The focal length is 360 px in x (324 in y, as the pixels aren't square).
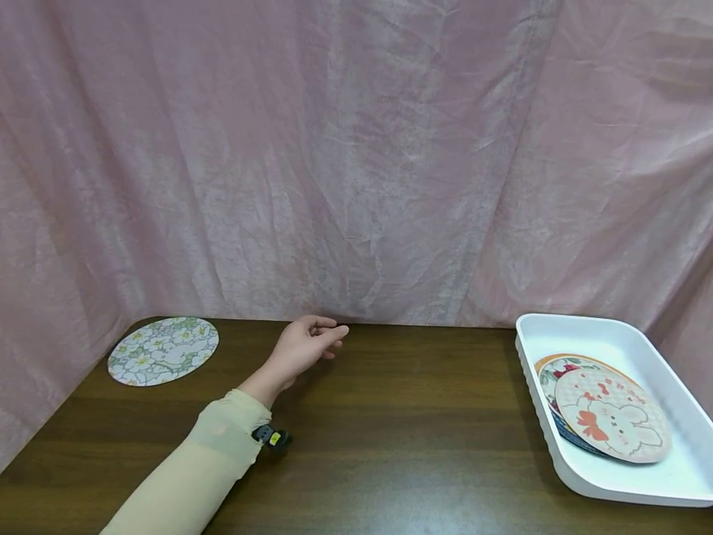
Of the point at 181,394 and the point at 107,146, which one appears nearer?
the point at 107,146

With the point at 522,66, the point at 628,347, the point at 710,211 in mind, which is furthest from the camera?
the point at 628,347

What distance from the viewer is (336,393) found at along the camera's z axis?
24.71 inches

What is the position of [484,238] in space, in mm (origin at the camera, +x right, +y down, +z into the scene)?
(222, -56, 600)

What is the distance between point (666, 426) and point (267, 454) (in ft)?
2.061

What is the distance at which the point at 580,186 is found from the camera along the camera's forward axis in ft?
1.641

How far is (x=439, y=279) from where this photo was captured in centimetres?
66.9

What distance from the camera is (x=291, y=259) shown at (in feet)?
2.208

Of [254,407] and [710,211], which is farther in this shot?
[710,211]

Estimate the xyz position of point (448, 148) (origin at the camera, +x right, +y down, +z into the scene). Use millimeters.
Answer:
(127, -182, 482)

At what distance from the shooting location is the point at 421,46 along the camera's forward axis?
39.7cm

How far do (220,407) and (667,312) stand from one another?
2.777 feet

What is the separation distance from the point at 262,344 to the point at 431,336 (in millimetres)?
352

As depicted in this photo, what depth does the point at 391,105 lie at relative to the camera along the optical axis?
0.443 metres

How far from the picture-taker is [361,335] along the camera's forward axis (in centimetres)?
76.1

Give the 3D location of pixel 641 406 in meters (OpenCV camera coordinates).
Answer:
(0.477, 0.259, 0.557)

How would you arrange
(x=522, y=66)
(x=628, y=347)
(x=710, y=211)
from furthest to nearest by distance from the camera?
1. (x=628, y=347)
2. (x=710, y=211)
3. (x=522, y=66)

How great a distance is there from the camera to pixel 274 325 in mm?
813

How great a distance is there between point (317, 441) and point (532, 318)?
1.497 ft

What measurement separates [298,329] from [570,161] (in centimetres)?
48.4

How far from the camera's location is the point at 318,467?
0.520 m

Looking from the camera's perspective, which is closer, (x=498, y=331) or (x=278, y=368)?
(x=278, y=368)

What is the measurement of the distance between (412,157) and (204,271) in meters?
0.455
